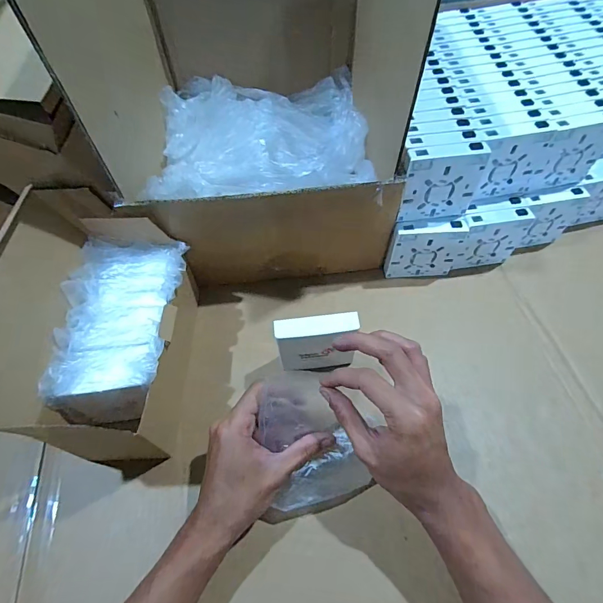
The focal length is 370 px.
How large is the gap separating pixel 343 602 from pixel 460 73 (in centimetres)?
59.0

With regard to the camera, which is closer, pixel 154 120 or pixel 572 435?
pixel 572 435

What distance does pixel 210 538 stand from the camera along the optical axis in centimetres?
29.7

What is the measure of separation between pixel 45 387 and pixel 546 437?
497 millimetres

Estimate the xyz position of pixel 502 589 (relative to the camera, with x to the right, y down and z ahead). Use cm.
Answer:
(14.2, 20.3, 26.3)

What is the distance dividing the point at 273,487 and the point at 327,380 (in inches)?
4.10

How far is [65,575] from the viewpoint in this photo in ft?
1.09

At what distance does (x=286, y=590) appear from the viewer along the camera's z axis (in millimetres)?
327

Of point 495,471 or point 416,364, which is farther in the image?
point 495,471

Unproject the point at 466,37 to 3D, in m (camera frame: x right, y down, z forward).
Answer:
(0.226, -0.363, 0.514)

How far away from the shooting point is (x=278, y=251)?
1.544 ft

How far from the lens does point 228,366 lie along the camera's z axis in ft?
1.46

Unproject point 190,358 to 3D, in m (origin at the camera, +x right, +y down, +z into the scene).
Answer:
(-0.132, 0.068, 0.448)

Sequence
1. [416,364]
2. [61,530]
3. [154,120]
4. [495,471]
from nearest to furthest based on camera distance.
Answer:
[416,364] < [61,530] < [495,471] < [154,120]

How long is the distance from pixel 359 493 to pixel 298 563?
0.08m

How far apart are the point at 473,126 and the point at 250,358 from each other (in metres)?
0.37

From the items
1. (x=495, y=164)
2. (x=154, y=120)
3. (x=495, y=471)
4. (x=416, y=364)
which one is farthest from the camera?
(x=154, y=120)

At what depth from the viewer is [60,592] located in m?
0.33

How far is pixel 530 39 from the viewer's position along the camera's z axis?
0.52 meters

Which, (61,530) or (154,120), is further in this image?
(154,120)

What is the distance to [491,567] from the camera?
10.57 inches

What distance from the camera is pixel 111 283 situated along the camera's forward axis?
1.297ft

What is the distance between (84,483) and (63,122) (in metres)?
0.35
